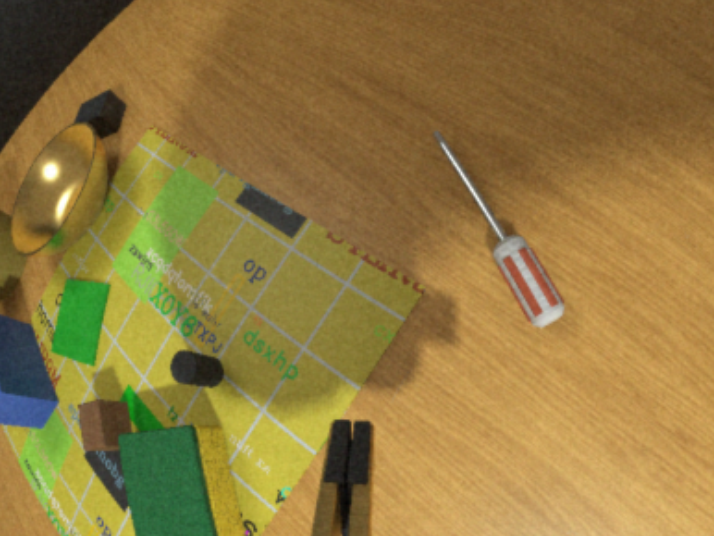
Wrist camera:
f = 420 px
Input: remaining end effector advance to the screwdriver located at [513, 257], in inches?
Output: 3.3 inches in the pointing direction.
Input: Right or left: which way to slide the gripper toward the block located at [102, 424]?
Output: Looks like left.
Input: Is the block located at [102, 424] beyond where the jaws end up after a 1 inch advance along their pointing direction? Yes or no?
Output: Yes.
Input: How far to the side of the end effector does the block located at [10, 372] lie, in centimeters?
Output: 28.1 centimeters left, more or less.
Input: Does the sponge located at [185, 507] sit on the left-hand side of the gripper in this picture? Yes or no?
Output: Yes.
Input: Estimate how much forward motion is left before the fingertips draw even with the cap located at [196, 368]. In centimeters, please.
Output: Approximately 6.8 centimeters.
